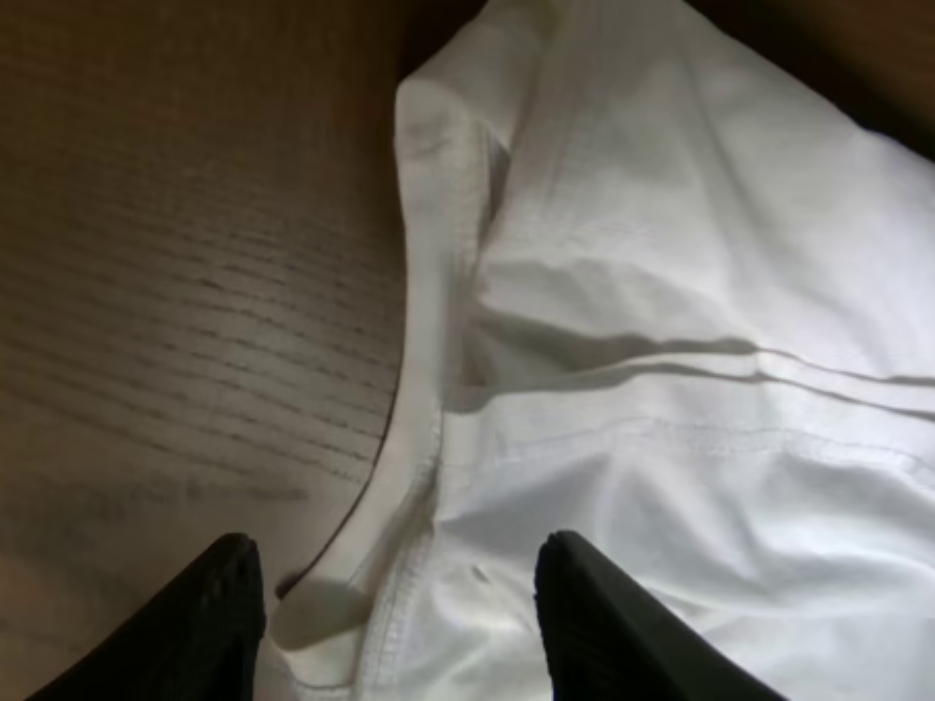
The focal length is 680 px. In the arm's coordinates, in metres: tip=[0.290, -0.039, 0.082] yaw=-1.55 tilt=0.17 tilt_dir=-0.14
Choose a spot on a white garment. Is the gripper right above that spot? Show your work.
White garment: at (730, 372)
Spot straight below the gripper: (389, 354)
Offset right in the image ≈ 0.086 m
Offset up in the image ≈ 0.001 m
Image right, in the arm's axes = (cos(yaw), sin(yaw)) = (cos(-1.55), sin(-1.55)) = (0.021, -1.000)
Image up, in the arm's axes = (-sin(yaw), cos(yaw)) = (1.000, 0.021)
Move = offset right × image right + offset up × image up = 0.086 × (0.021, -1.000) + 0.001 × (1.000, 0.021) = (0.003, -0.086) m
Target = tip + move = (0.290, -0.039) + (0.003, -0.086) = (0.293, -0.125) m
Distance to move = √(0.003² + (-0.086)²) = 0.086 m
Lined up (within 0.02 m)? 0.086 ≥ 0.02, so no
